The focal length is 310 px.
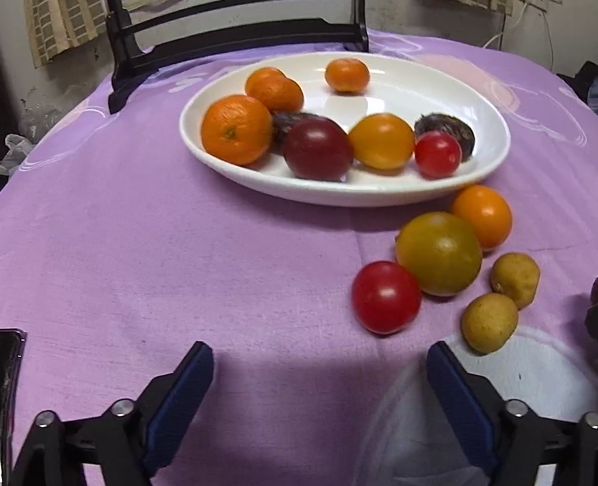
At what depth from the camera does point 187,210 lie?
0.184 m

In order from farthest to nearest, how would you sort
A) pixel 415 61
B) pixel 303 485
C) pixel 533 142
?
1. pixel 415 61
2. pixel 533 142
3. pixel 303 485

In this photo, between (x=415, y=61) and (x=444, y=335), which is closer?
(x=444, y=335)

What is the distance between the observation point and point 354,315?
0.434ft

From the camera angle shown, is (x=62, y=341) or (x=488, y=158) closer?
(x=62, y=341)

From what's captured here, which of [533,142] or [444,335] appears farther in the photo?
[533,142]

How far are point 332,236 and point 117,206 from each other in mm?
155

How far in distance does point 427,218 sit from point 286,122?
0.116 meters

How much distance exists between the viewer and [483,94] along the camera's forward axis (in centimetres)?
28.2

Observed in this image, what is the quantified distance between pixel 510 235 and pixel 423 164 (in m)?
0.071

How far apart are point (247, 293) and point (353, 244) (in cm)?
6.0

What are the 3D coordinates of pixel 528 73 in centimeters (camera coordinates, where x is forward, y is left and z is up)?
(35.1, -38.5, 30.5)

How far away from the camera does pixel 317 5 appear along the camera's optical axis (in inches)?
30.20

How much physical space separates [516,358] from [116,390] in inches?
7.52

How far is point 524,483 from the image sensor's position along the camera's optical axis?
35 mm

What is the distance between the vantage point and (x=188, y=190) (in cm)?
19.7

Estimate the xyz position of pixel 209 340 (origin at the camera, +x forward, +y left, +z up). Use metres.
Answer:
(0.129, 0.041, -0.043)

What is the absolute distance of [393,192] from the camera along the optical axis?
0.132 m

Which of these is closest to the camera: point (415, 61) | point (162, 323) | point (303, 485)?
point (303, 485)

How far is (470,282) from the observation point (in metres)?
0.119

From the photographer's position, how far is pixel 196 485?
87mm

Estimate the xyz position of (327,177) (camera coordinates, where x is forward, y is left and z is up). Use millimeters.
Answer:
(164, -15, 36)

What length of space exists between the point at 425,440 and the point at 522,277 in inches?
3.43
